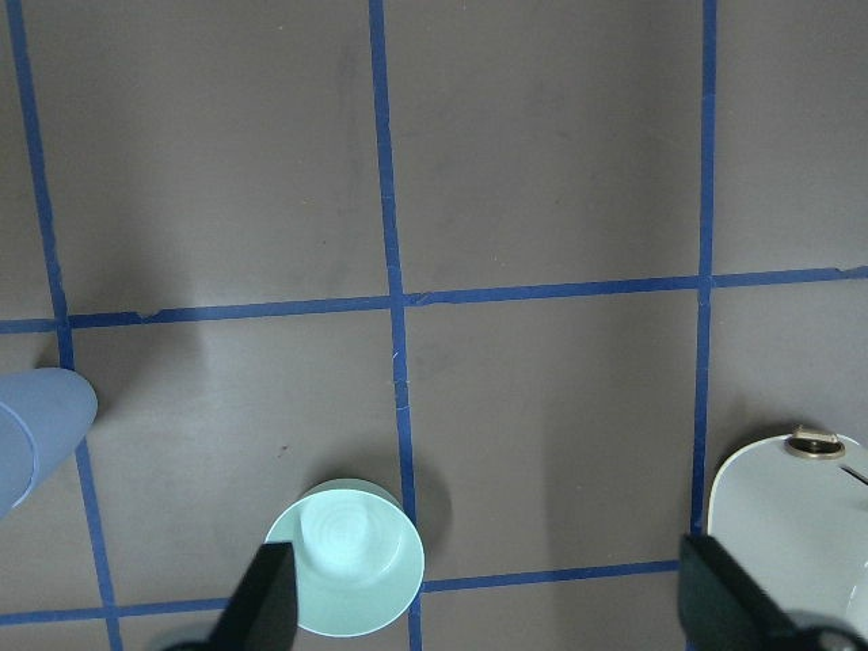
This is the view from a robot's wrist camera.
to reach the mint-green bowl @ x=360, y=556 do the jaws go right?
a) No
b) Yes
a
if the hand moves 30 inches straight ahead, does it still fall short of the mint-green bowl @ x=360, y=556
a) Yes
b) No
b
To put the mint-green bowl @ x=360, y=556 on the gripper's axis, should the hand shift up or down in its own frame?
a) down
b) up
a
